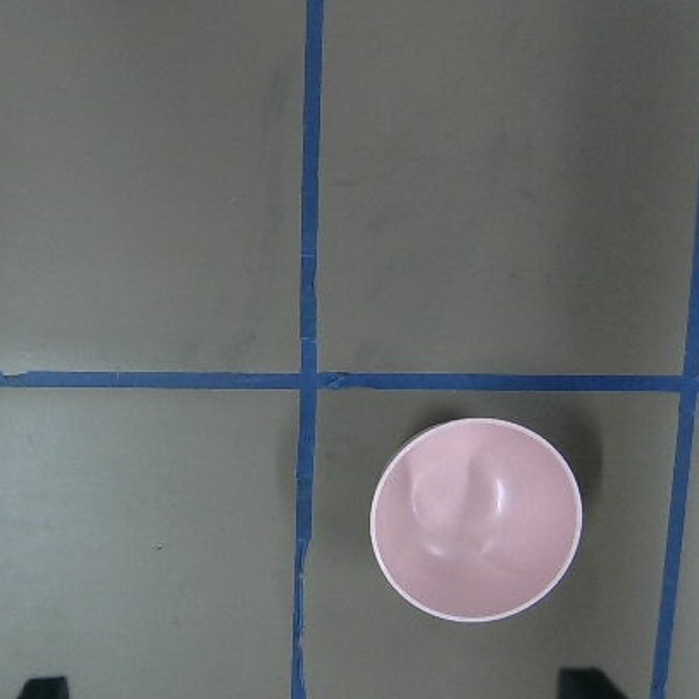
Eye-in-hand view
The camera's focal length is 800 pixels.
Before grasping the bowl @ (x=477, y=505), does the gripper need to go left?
no
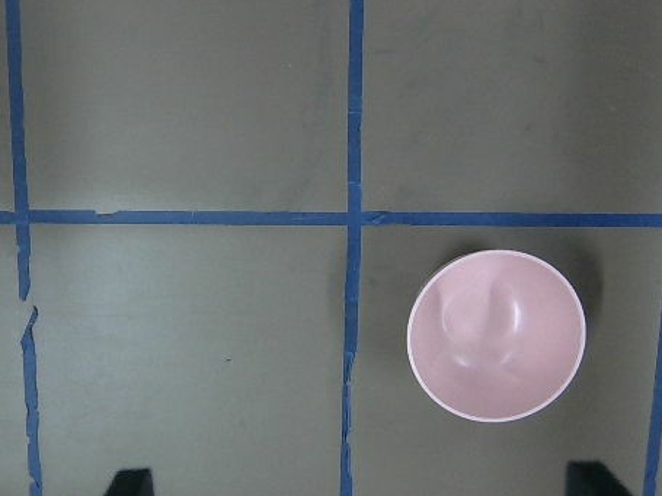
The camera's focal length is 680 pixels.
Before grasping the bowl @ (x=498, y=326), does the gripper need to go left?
no
